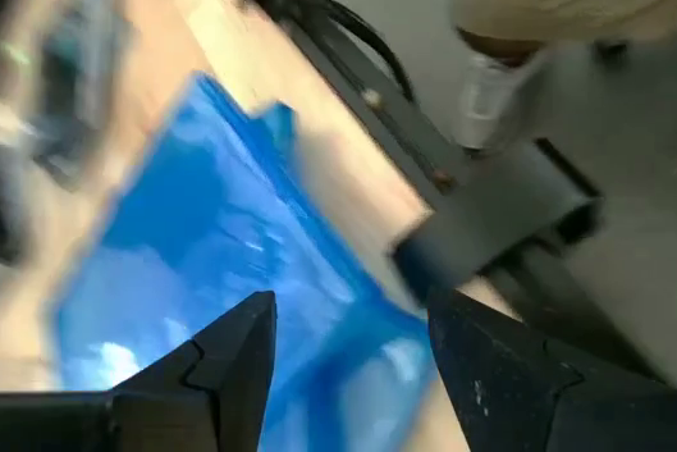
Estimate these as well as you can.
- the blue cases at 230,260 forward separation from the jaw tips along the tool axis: 1.6 inches.
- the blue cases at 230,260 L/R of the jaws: Left.
